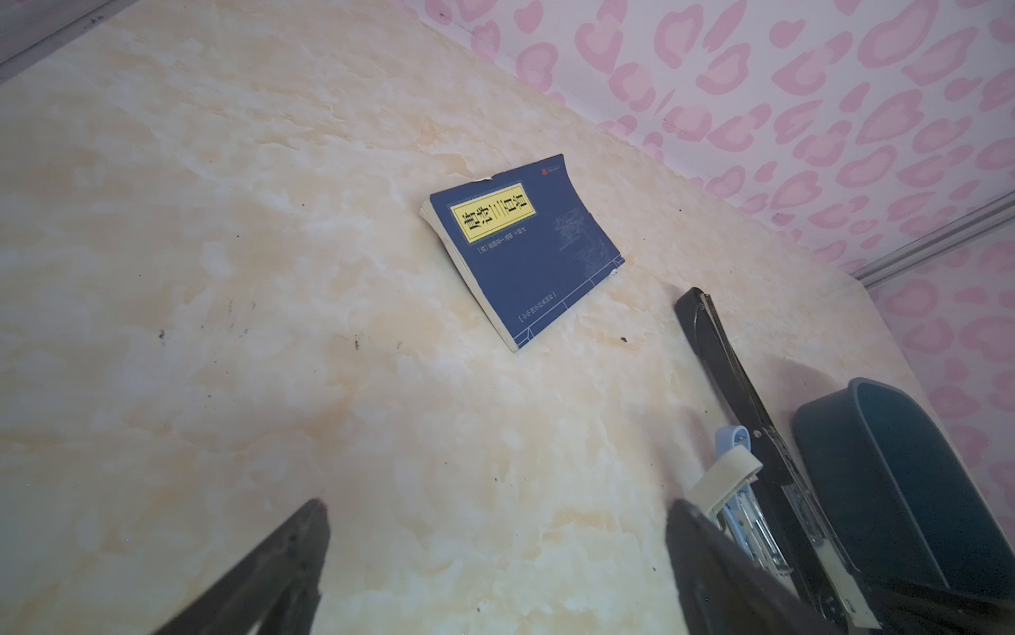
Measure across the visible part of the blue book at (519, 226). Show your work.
Physical size ≈ 12.6 cm
Edges: (488, 179), (570, 305)
Size in pixels = √((570 - 488)² + (305 - 179)²) = 150 px
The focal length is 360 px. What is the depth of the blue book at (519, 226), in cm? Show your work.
Depth = focal length × physical size / size in pixels = 360 × 12.6 / 150 = 30.2 cm
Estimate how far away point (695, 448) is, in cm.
31.2
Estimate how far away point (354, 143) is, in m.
0.304
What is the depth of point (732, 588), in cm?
6.8
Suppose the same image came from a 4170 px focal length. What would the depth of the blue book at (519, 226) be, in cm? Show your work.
Depth = focal length × physical size / size in pixels = 4170 × 12.6 / 150 = 350.3 cm
